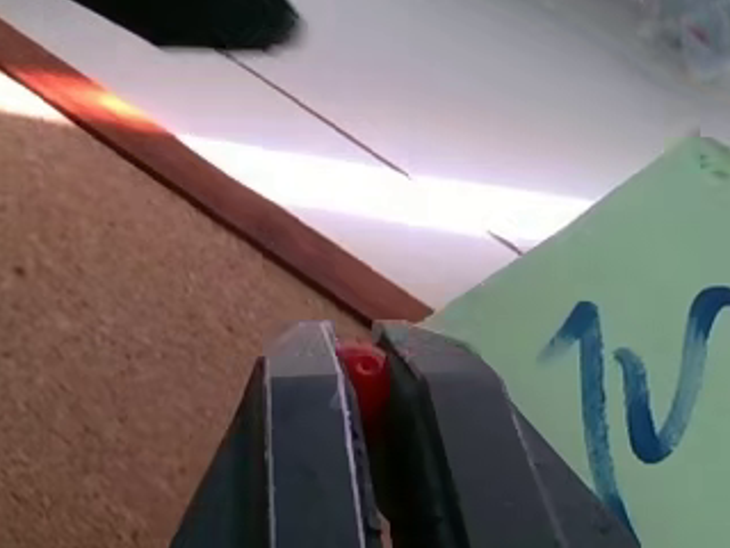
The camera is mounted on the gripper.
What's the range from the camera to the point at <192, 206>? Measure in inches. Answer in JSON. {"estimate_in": 10.4}
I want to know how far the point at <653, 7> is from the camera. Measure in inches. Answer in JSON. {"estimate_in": 17.8}
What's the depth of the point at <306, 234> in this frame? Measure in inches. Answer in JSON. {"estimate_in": 10.4}
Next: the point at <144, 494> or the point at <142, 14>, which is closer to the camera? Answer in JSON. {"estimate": "point at <142, 14>"}
